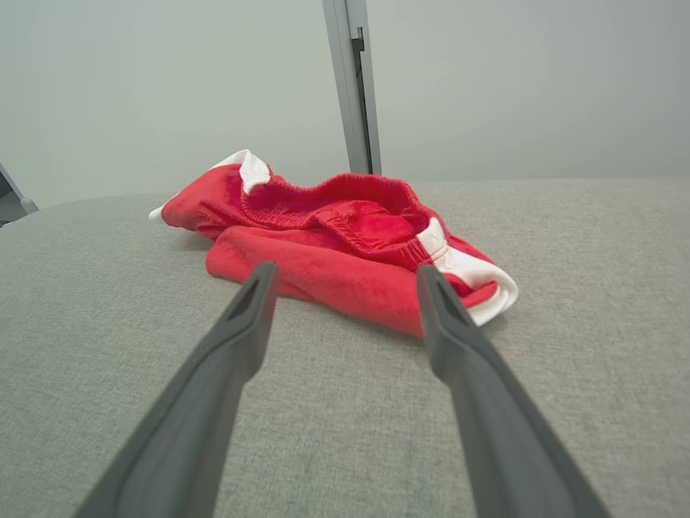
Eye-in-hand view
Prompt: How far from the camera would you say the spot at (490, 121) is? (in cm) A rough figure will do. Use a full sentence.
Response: From the lens, the spot at (490, 121) is about 58 centimetres away.

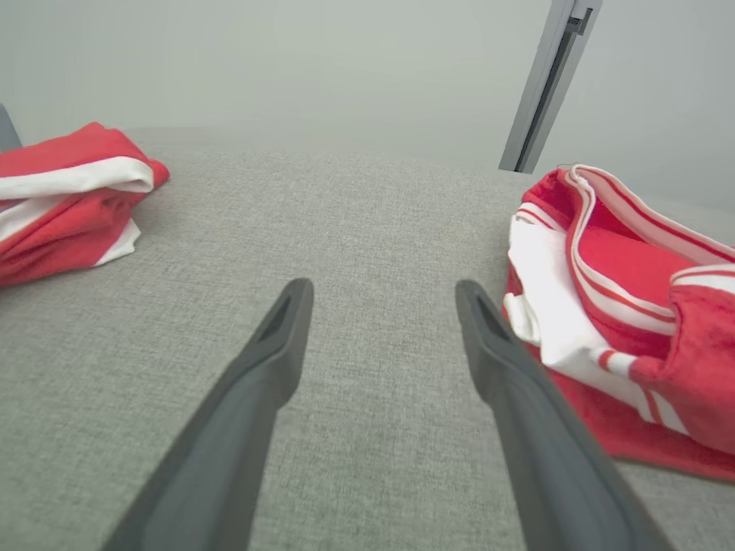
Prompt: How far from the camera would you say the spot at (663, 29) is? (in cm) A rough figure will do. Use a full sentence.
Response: From the lens, the spot at (663, 29) is about 48 centimetres away.

